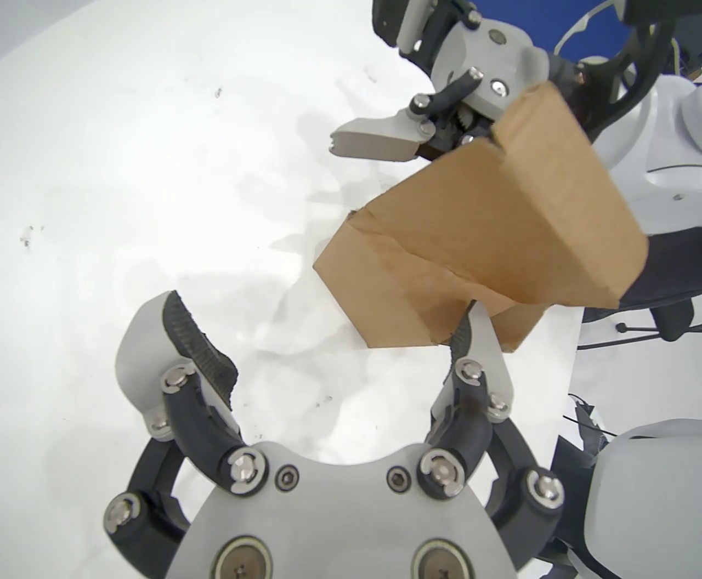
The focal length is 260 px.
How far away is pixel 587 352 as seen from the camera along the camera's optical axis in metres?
1.304

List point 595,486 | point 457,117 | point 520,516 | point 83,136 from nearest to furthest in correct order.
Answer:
point 520,516 < point 457,117 < point 83,136 < point 595,486

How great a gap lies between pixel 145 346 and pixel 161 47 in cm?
27.2

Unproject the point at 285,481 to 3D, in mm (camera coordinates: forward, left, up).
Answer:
(58, 13, -42)

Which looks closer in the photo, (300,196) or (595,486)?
(300,196)

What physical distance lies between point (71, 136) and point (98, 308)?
0.127 m

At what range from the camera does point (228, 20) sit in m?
0.228

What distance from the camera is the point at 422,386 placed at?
217 mm

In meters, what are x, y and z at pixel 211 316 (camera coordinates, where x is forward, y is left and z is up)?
(0.176, 0.088, -0.014)

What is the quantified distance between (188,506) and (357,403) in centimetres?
12.4

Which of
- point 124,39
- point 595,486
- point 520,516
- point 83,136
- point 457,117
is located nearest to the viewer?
point 520,516

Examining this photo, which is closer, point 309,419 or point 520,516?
point 520,516

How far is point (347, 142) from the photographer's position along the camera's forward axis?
0.438 ft

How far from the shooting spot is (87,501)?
134mm

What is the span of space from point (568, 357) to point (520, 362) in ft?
0.263

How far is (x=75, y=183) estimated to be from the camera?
16.3cm

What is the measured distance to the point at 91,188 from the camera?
0.166 m

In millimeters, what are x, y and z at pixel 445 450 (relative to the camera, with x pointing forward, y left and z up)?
(64, -26, -39)

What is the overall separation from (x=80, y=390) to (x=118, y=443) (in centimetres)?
3.8

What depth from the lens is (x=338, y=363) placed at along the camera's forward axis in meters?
0.198

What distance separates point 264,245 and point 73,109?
170mm

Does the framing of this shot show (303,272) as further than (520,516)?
Yes

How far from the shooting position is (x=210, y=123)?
203mm
